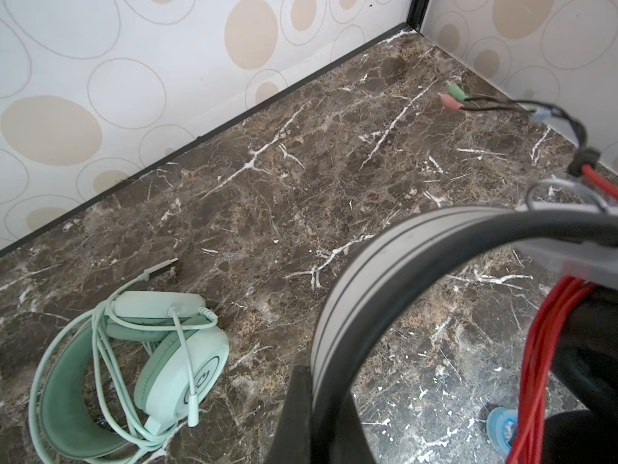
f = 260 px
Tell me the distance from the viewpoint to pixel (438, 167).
Somewhere near 45.2 centimeters.
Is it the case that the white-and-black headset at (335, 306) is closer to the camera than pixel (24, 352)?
yes
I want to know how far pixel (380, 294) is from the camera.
Approximately 6.4 centimeters.
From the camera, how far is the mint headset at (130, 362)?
I'd say 35.5 centimeters.
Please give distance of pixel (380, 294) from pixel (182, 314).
Roughly 28.9 centimeters in a straight line.
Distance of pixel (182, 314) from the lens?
Around 29.5 centimeters.
